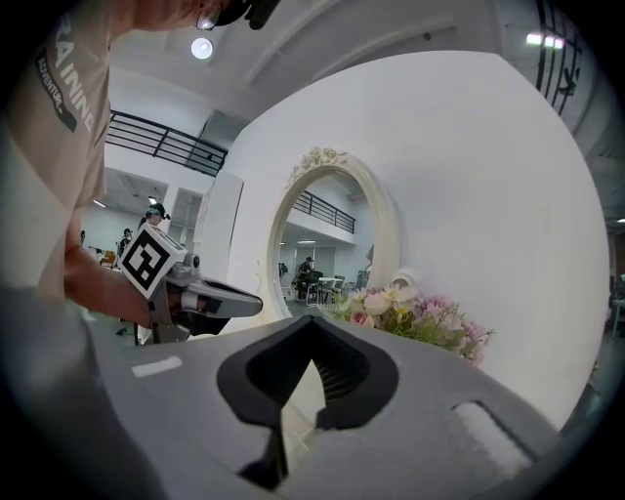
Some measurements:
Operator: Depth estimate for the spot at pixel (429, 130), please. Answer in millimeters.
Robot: 280 millimeters
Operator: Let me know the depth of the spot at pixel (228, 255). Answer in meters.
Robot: 1.116 meters
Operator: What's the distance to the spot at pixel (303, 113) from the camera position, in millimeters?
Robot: 734 millimeters
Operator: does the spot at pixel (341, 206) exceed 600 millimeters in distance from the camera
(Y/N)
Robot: N
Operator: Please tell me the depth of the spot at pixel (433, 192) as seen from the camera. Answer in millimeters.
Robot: 274 millimeters
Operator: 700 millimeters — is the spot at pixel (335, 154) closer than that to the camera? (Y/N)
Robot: Y
